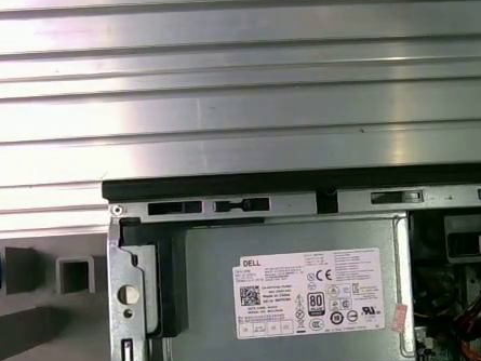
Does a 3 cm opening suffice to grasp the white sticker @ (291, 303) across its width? Nope.
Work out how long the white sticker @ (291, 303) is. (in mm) 77 mm.
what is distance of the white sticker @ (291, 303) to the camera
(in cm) 22.2 cm.
